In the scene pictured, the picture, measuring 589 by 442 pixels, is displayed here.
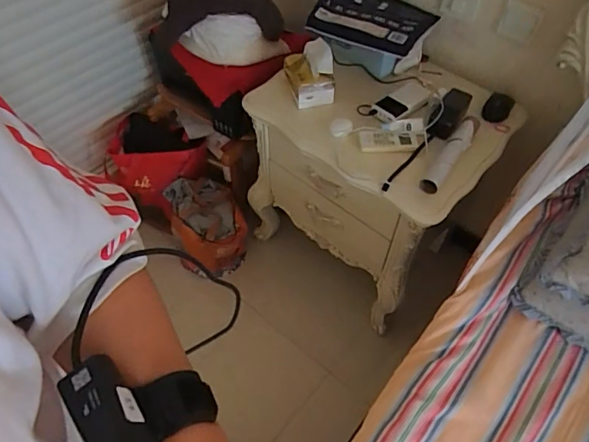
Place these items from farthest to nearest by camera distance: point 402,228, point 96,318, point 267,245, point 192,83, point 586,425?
point 267,245 > point 192,83 > point 402,228 > point 586,425 > point 96,318

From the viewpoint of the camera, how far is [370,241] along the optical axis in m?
1.175

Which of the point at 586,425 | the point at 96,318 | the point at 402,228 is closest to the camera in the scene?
the point at 96,318

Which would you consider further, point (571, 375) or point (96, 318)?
point (571, 375)

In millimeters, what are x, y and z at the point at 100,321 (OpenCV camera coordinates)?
(-133, 69, 320)

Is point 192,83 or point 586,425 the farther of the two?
point 192,83

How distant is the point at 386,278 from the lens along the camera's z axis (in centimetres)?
122.1

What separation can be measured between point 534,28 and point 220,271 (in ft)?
3.626

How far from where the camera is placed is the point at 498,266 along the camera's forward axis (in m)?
0.913

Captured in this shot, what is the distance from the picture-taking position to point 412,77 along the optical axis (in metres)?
1.192

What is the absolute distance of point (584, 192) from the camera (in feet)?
3.334

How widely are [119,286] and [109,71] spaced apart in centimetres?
131.9

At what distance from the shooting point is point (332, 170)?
3.574 ft

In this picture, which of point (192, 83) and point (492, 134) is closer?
point (492, 134)

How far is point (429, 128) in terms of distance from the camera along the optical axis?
1086 mm

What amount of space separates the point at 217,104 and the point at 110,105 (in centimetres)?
50.3

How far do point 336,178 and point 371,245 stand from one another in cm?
20.6

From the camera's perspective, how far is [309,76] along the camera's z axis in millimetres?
1106

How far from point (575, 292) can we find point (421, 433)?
35.5 centimetres

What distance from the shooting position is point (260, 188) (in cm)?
140.1

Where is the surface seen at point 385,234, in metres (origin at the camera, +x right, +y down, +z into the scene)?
(0.217, 0.033, 1.111)

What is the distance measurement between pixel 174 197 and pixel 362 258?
0.602 meters

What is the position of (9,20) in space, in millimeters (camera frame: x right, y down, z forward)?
(-743, -523, 1220)
